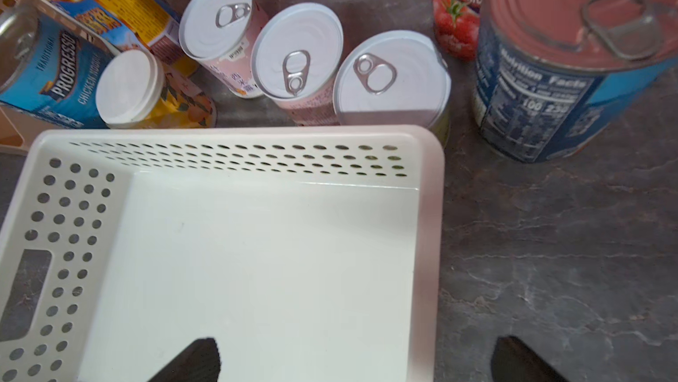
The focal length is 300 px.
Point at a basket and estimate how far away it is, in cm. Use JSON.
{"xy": [260, 239], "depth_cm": 26.0}
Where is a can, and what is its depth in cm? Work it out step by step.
Pixel: (35, 68)
Edges: (32, 114), (62, 26)
Size in pixels = sqrt((62 - 32)^2 + (114 - 26)^2) = 93 px
True size: about 7.7 cm
Distance from the camera = focal length * true size / size in pixels = 300 * 7.7 / 93 = 24.8 cm
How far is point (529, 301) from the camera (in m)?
0.192
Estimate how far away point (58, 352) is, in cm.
27.2
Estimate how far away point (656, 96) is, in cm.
19.7
